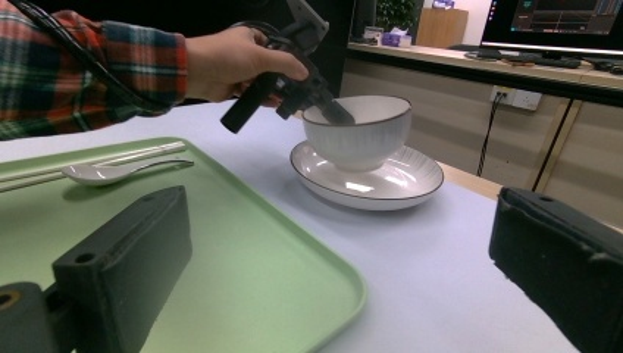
1. Estimate how far from the lens the spot at 325,58 is. A rough figure will do.
approx. 1.3m
2. the depth at the spot at 459,102? A rough figure will do.
approx. 1.4m
3. Find the depth of the spot at 465,36. A rough figure will do.
approx. 2.5m
4. How far does the spot at 578,124 lie from the point of view of this shot? A rough figure will do.
approx. 1.1m
5. How far does the spot at 482,131 lie from the point of view of this shot? A rough figure will do.
approx. 1.4m
6. Is the gap between the camera and the spot at 566,252 smaller than 0.099m?
yep
